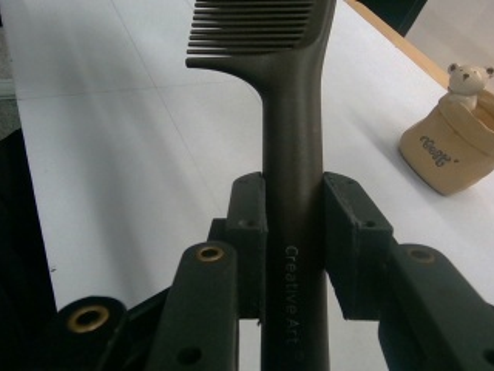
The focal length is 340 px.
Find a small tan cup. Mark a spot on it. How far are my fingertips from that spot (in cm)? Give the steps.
Where the fingertips would meet: at (288, 204), depth: about 11.2 cm
Small tan cup: at (456, 144), depth: about 28.7 cm
Forward = object depth - fingertip depth = 28.7 - 11.2 = 17.5 cm
Right of the fingertips: about 15.8 cm
Down from the fingertips: about -4.1 cm
Total distance = sqrt(forward^2 + right^2 + down^2) = sqrt(17.5^2 + 15.8^2 + (-4.1)^2) = 23.9 cm
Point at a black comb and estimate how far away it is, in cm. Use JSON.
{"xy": [258, 39], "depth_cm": 9.5}
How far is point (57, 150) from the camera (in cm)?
23.7
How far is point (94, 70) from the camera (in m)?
0.300
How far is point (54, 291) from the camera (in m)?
0.181
